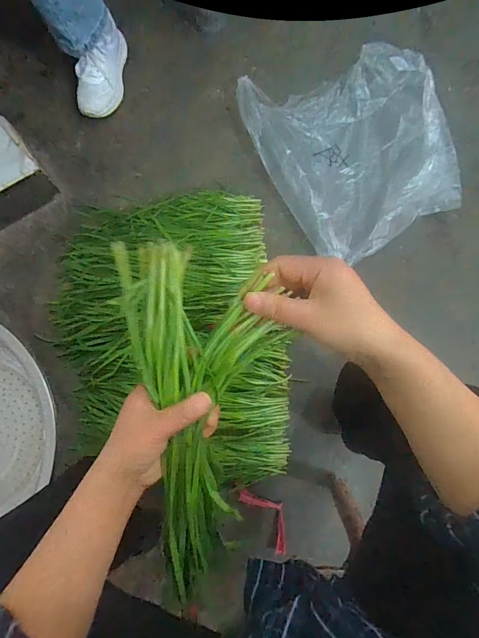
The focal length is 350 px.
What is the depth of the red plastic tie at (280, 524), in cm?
74.0
